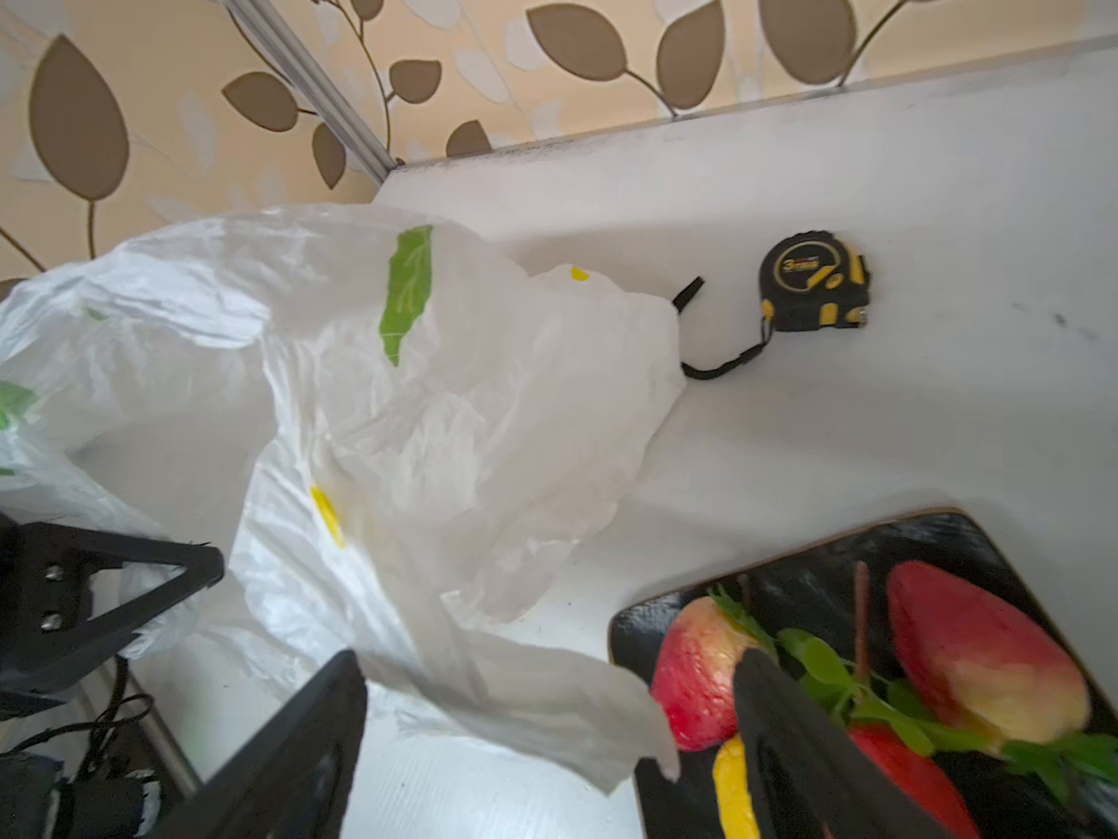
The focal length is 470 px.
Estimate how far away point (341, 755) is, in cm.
8.5
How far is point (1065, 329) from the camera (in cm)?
26.4
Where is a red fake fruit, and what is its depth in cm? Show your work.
Location: (996, 679)
Endpoints: (948, 724), (1011, 605)
Apparent size = sqrt((1011 - 948)^2 + (724 - 605)^2) = 135 px
True size: about 5.2 cm
Depth = focal length * true size / apparent size = 470 * 5.2 / 135 = 18.1 cm
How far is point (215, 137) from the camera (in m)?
0.628
